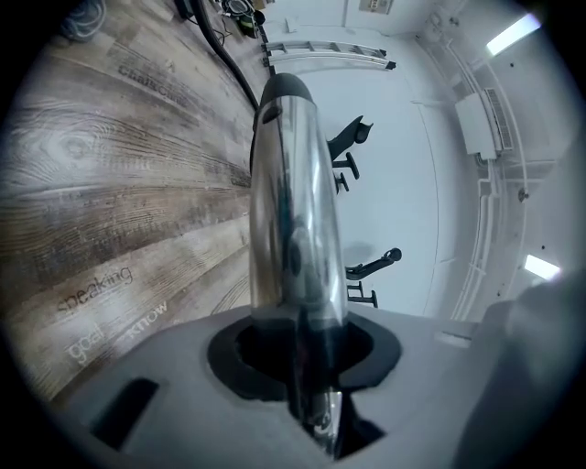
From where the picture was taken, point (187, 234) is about 24.3 cm away.
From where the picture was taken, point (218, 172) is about 36.0 cm away.
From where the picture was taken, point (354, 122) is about 104.2 cm away.
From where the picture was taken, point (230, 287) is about 35.4 cm away.
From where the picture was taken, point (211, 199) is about 32.5 cm away.
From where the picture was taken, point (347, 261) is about 185.8 cm away.
